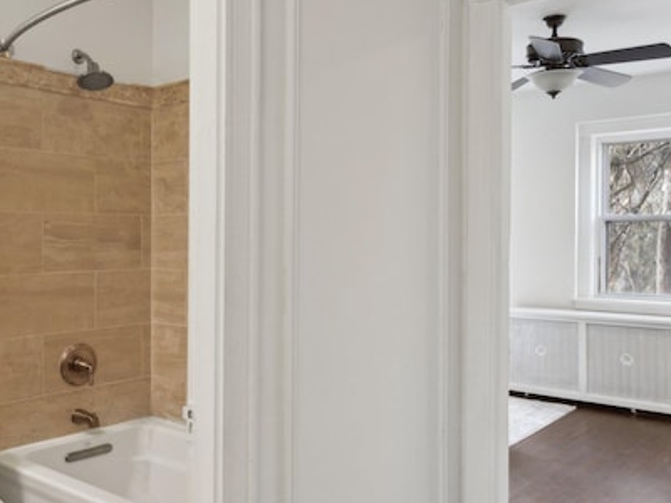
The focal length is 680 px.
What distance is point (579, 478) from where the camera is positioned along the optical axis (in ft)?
12.6

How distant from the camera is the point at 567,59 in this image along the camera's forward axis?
3.63m

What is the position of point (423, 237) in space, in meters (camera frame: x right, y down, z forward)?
(0.25, -0.04, 1.95)

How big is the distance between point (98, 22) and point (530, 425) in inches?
151

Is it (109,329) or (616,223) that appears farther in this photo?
(616,223)

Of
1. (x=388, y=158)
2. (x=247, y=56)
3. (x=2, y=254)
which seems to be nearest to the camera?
(x=247, y=56)

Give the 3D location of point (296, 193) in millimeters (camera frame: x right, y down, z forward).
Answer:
(-90, -131, 1530)

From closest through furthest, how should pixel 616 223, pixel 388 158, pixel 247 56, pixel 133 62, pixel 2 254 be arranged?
pixel 247 56 < pixel 388 158 < pixel 2 254 < pixel 133 62 < pixel 616 223

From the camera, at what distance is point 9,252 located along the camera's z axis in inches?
105

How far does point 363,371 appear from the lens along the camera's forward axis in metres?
1.74

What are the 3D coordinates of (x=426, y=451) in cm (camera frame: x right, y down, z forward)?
(26, 57, 197)

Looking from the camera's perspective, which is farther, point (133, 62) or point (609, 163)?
point (609, 163)

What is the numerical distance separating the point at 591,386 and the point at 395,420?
13.2 feet

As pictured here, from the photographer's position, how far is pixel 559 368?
18.2 feet

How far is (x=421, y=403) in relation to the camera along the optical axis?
195cm

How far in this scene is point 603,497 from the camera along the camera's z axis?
11.7 feet

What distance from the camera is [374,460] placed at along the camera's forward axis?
1779 mm

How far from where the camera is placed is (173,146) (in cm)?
314

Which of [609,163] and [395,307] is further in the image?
[609,163]

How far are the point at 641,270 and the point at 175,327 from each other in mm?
3944

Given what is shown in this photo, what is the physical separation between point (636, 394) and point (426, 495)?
3786 millimetres

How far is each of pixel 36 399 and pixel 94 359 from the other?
30cm

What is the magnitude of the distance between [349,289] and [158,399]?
6.17 feet
